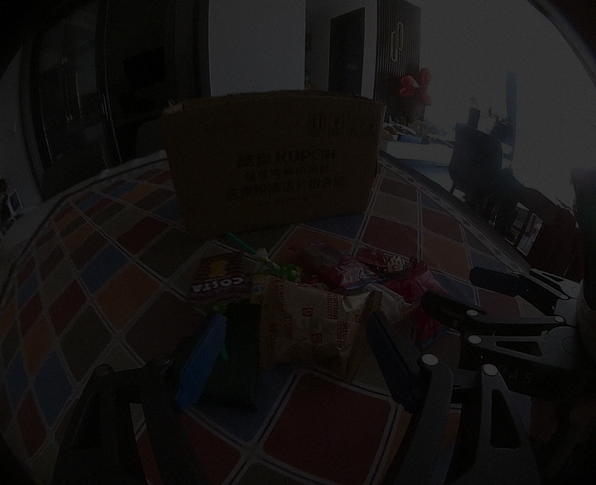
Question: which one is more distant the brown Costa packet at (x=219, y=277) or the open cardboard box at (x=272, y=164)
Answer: The open cardboard box

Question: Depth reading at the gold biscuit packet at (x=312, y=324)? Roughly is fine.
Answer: 0.14 metres

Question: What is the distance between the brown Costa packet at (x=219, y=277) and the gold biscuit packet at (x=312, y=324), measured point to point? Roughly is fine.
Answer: 0.08 metres

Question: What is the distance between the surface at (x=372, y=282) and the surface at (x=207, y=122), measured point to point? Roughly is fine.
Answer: 0.20 metres

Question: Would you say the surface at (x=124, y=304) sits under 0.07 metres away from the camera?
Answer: No

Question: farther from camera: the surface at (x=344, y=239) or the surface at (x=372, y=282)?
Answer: The surface at (x=344, y=239)

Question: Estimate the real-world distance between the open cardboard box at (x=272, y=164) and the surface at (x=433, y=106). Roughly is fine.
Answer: 2.82 metres

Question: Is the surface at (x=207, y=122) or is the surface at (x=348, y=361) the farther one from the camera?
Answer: The surface at (x=207, y=122)

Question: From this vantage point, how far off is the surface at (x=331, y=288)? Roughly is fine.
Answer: 0.18 metres

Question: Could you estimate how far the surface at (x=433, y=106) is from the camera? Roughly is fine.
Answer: 1.87 metres

